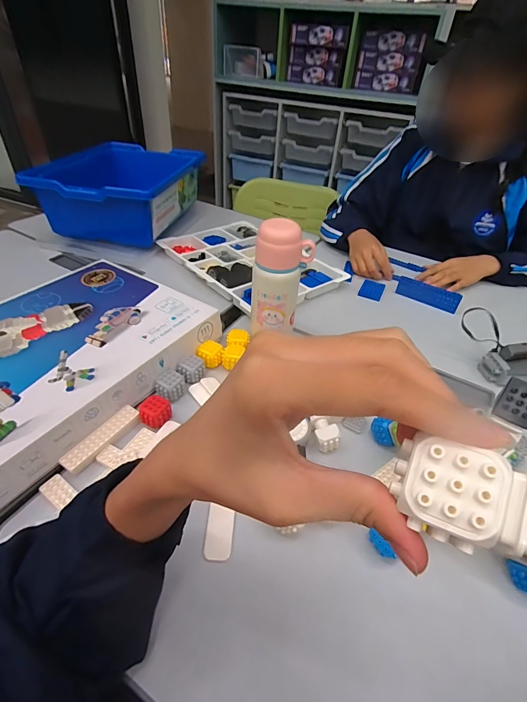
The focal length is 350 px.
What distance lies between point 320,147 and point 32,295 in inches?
74.35

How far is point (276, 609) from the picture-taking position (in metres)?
0.336

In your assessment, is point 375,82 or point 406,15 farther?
point 375,82

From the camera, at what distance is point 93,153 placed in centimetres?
98.6

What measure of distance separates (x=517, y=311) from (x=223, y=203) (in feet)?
6.594

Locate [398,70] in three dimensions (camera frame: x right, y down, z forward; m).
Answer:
(0.657, -1.365, 1.723)

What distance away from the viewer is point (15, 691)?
7.95 inches

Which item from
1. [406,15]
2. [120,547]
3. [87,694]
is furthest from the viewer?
[406,15]

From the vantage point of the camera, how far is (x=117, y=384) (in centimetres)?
44.8

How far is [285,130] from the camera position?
203.9 cm

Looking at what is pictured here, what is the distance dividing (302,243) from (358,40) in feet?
6.011

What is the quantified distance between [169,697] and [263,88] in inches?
95.54

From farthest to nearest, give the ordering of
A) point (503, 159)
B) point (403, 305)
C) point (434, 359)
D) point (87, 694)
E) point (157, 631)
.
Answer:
point (503, 159), point (403, 305), point (434, 359), point (157, 631), point (87, 694)

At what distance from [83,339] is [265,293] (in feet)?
0.884

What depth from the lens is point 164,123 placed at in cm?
182.8

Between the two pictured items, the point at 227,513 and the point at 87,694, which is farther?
the point at 227,513

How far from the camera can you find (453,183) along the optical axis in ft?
2.955

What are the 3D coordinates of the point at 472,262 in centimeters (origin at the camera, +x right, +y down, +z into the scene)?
(47.7, -20.1, 80.8)

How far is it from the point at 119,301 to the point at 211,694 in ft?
1.661

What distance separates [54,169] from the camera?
2.872 feet

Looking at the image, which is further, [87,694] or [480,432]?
[87,694]

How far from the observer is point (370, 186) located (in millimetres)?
1016

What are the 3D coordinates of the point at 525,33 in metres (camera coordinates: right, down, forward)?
(0.494, -0.599, 0.668)
